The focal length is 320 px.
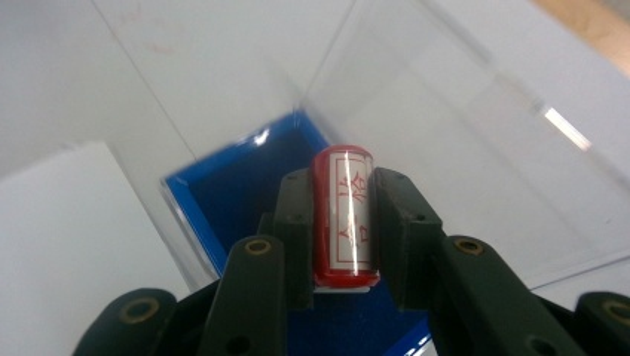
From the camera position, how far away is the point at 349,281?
8.4cm

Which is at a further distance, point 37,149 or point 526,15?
point 526,15

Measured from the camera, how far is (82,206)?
0.16 m

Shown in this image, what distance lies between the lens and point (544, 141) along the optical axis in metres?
0.21

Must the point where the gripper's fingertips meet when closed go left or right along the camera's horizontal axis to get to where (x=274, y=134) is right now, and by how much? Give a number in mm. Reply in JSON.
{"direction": "left", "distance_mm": 31}

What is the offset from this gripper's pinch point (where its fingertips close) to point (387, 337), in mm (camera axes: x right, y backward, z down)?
(23, -29, 64)

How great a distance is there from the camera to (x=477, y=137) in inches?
8.20

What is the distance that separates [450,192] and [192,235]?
0.15m

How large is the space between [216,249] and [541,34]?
292mm

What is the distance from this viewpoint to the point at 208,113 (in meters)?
0.20

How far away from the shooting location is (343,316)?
14.3 cm

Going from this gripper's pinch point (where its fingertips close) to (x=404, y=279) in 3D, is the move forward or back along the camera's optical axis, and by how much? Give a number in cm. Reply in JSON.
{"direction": "back", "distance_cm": 3.8}

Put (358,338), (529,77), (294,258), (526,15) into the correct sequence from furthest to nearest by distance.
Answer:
(526,15) > (529,77) > (358,338) > (294,258)

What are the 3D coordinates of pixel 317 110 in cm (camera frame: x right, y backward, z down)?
(0.2, -20.5, -4.3)

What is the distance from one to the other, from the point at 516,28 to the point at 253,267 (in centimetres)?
29.4

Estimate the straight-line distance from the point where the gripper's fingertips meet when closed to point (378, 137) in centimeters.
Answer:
9.9

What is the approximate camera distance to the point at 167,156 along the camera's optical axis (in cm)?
18.3

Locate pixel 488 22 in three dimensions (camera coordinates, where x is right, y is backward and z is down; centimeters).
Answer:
(13.9, -25.6, -12.4)

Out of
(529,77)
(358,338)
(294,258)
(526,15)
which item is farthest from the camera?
(526,15)

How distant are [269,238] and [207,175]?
103mm

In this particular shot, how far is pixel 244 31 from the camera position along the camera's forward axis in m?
0.23

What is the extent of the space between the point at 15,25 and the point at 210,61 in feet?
0.42

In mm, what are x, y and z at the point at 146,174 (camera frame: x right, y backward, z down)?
(-93, -178, -2)

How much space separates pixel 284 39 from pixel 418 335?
0.656 ft

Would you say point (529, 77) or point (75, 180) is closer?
point (75, 180)

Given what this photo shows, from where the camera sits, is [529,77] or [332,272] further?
[529,77]

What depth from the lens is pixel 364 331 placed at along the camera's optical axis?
14.2cm
